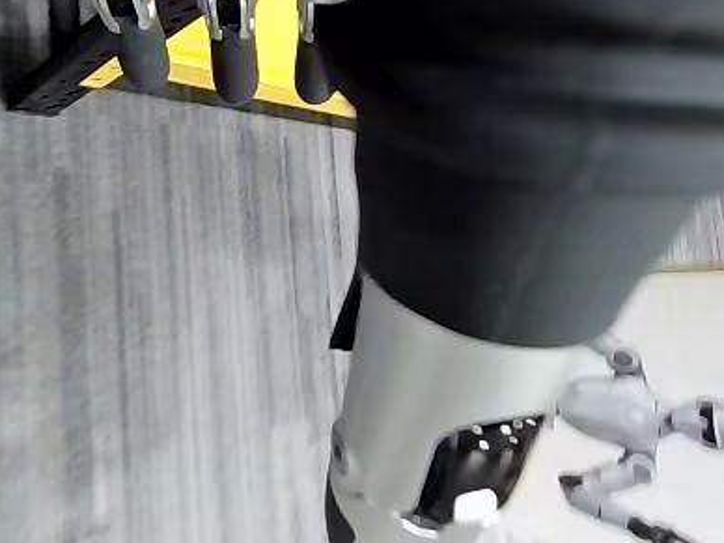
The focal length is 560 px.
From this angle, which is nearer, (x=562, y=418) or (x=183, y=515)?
(x=183, y=515)

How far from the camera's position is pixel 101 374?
59.0 centimetres

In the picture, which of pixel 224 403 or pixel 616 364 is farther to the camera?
pixel 616 364

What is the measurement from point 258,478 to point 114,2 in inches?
27.75

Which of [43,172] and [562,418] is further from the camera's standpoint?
[562,418]

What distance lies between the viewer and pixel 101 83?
0.493 metres

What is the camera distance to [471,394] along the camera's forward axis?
0.315 feet

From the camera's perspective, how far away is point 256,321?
0.755 meters

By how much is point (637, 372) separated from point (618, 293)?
916 mm

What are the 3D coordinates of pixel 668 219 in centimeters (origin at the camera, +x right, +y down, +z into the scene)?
(3.6, -0.6, 6.9)

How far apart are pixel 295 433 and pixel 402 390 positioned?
0.730 metres

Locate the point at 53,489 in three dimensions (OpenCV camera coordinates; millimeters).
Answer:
(-306, 216, 545)

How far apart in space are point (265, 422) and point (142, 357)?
0.204m

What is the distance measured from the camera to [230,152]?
739mm

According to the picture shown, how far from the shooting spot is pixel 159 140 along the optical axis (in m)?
0.655

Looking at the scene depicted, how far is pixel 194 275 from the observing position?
27.03 inches

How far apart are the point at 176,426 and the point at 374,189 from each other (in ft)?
2.134

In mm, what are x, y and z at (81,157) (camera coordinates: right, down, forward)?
(-307, -125, 578)

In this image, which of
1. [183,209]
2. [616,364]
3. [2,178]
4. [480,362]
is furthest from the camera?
[616,364]

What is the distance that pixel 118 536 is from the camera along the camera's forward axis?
0.591 metres

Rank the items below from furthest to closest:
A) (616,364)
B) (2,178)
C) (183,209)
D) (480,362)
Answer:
(616,364), (183,209), (2,178), (480,362)

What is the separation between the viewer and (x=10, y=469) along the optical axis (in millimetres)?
518

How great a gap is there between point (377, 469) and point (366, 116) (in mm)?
82
